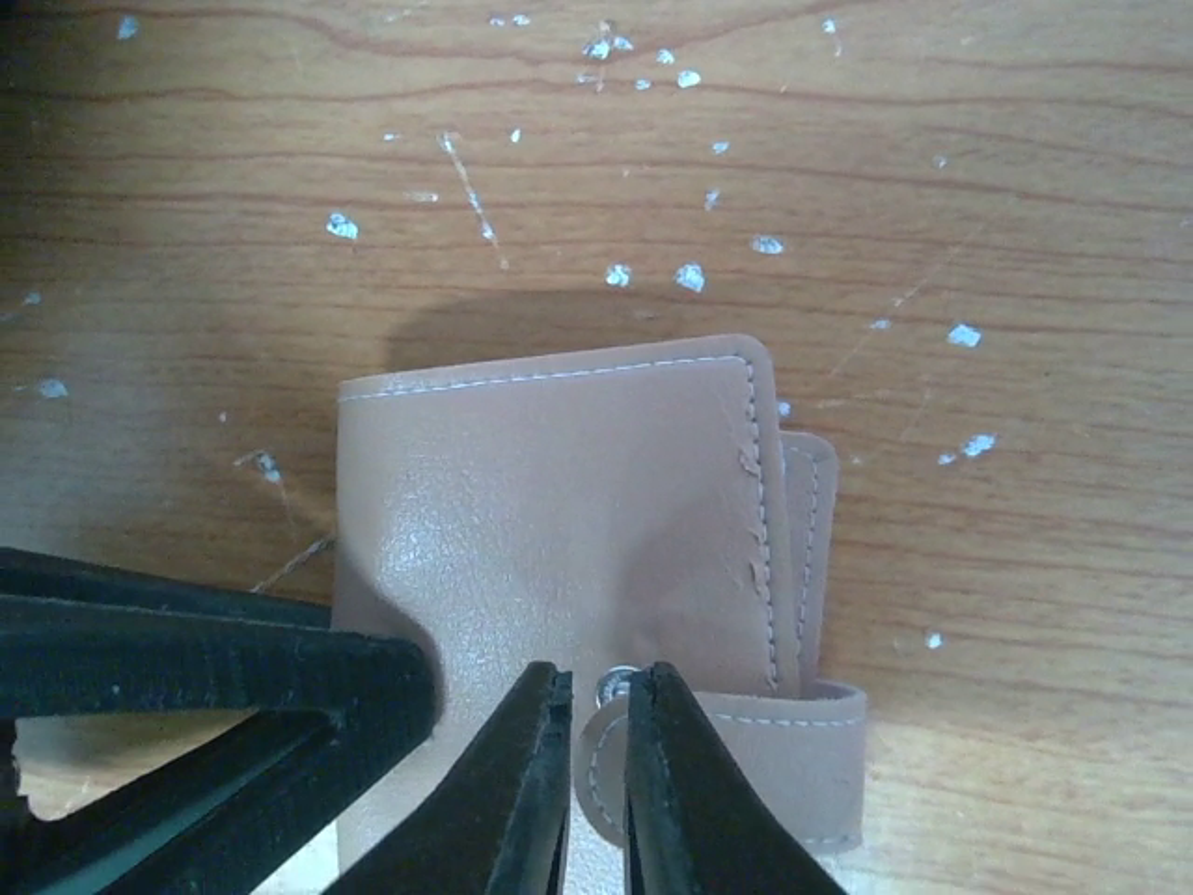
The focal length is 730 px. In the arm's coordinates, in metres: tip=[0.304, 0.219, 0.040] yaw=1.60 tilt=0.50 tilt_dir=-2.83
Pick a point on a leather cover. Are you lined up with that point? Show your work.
Leather cover: pixel (589, 511)
Where the gripper would land: (621, 662)
Offset right in the picture ~ -0.004 m
Offset up in the picture ~ 0.022 m
Picture right, in the arm's axes = (cos(yaw), sin(yaw)) = (cos(1.60), sin(1.60)) = (-0.029, 1.000)
Picture up, in the arm's axes = (-sin(yaw), cos(yaw)) = (-1.000, -0.029)
Move = offset right * picture right + offset up * picture up = -0.004 * (-0.029, 1.000) + 0.022 * (-1.000, -0.029) = (-0.022, -0.005) m
Goal = tip + move = (0.304, 0.219) + (-0.022, -0.005) = (0.282, 0.214) m
Length of the move = sqrt((-0.022)**2 + (-0.005)**2) = 0.023 m
Lined up (within 0.02 m)? 0.023 >= 0.02, so no
